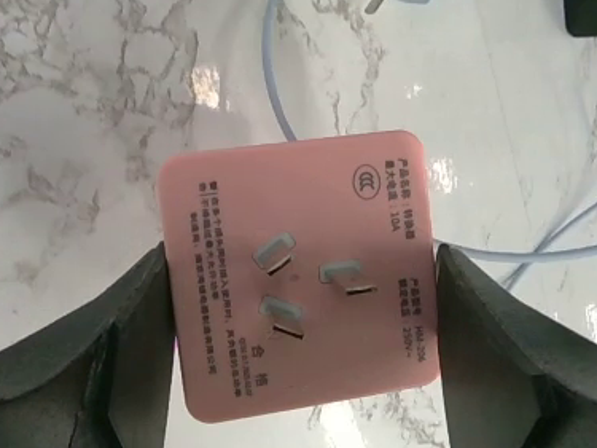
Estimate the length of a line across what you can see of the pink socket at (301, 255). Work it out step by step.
Actual size ≈ 5.8 cm
Edges: (287, 145), (321, 404)
Apparent size = √((321 - 287)² + (404 - 145)²) = 261 px
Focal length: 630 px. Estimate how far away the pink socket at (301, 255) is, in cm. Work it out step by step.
Depth = focal length × actual size / apparent size = 630 × 5.8 / 261 = 14.0 cm
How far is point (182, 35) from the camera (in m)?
0.217
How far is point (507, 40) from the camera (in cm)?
28.3
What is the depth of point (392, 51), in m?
0.256
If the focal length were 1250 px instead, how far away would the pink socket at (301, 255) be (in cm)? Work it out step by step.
Depth = focal length × actual size / apparent size = 1250 × 5.8 / 261 = 27.8 cm
